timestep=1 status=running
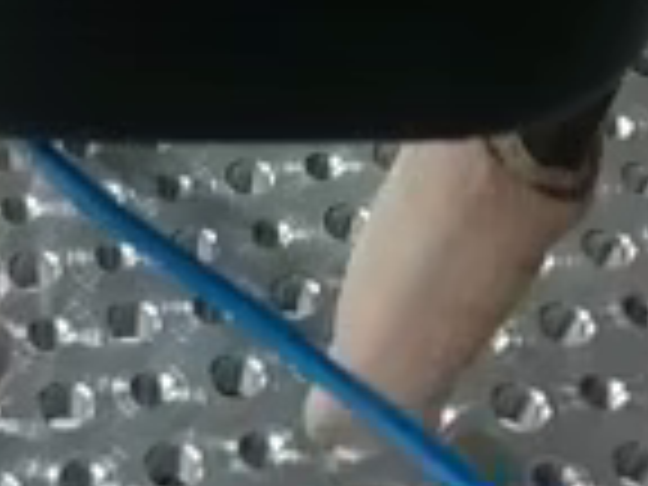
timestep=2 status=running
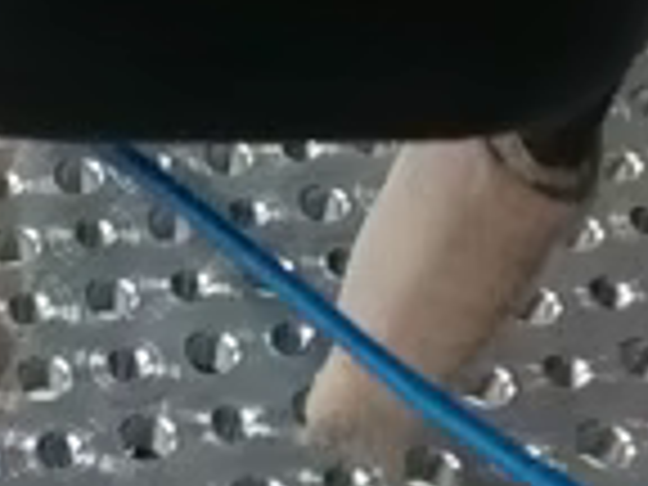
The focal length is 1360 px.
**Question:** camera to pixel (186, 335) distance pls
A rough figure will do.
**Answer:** Close to 9 inches.

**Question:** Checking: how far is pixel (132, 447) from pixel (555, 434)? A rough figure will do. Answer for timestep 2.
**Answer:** Estimated: 3 inches.

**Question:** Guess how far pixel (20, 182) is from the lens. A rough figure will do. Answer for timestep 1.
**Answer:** I'd say 10 inches.

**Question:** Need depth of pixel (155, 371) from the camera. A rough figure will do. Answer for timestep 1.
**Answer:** I'd say 9 inches.

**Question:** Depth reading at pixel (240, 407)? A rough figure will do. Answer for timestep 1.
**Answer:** About 9 inches from the camera.

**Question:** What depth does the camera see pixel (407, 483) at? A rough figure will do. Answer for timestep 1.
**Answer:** It's roughly 8 inches from the lens.

